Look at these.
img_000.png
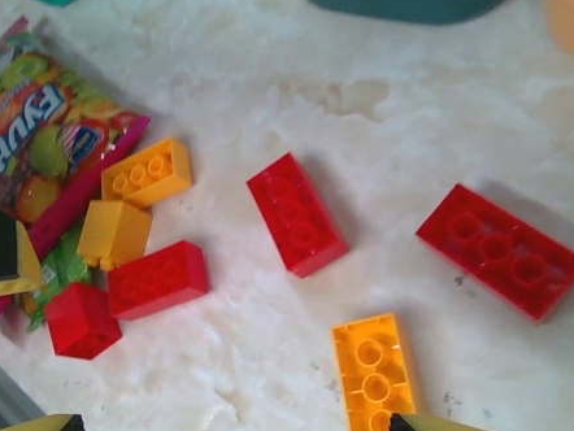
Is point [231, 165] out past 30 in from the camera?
no
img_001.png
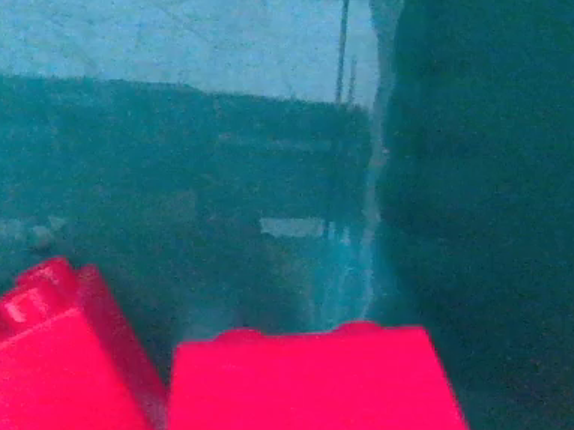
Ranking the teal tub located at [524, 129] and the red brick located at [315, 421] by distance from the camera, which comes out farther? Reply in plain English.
In terms of distance to the camera, between the teal tub located at [524, 129] and the red brick located at [315, 421] the larger belongs to the teal tub.
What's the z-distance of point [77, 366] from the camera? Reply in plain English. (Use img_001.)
The camera sees point [77, 366] at a depth of 4 in.
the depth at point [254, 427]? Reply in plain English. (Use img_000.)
Looking through the camera, point [254, 427] is about 11 in away.
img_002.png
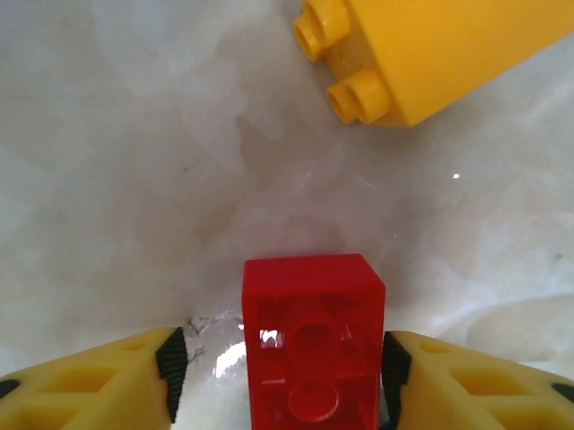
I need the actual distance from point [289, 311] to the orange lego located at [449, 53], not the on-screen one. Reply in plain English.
The vector from point [289, 311] to the orange lego located at [449, 53] has a length of 2 in.
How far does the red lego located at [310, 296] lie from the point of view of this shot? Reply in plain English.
The red lego located at [310, 296] is at a depth of 3 in.
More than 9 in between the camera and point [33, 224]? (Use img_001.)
no
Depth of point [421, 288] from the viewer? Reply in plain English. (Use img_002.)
The distance from the camera to point [421, 288] is 4 in.
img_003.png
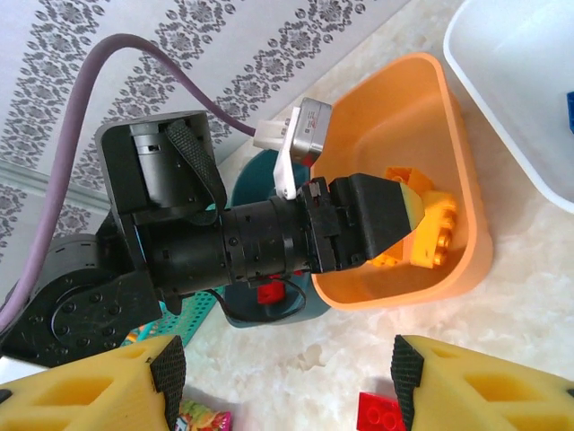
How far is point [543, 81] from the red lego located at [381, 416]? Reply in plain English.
The segment joining point [543, 81] and the red lego located at [381, 416] has a length of 13 in.
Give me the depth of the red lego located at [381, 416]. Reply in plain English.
The range from the camera to the red lego located at [381, 416] is 12 in.
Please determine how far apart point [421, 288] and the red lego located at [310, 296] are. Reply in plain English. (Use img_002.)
The 3D distance between point [421, 288] and the red lego located at [310, 296] comes to 2 in.
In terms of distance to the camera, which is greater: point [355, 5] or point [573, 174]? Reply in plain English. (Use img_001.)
Seen from the camera, of point [355, 5] and point [573, 174] the further one is point [355, 5].
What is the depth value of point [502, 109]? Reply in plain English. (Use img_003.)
Judging by eye, point [502, 109] is 12 in from the camera.
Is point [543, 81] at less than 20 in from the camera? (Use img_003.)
yes
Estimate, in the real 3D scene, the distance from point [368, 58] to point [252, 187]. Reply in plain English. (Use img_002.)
In the real scene, point [368, 58] and point [252, 187] are separated by 2 in, point to point.
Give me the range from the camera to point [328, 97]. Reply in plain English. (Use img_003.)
Along the camera's viewing axis, point [328, 97] is 21 in out.
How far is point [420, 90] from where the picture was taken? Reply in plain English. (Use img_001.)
The image puts point [420, 90] at a depth of 5 in.
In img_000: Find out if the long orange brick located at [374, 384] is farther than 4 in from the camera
yes
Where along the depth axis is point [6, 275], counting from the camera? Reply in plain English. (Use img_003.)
The depth of point [6, 275] is 28 in.
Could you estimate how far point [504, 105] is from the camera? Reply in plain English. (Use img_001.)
Along the camera's viewing axis, point [504, 105] is 4 in out.
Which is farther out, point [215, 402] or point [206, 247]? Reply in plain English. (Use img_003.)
Depth comparison of point [215, 402] and point [206, 247]: the farther is point [215, 402].
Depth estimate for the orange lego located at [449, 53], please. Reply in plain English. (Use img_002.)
The distance between the lens and the orange lego located at [449, 53] is 2 in.
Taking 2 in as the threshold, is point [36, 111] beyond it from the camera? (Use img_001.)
yes
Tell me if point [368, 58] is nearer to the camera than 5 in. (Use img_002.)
yes
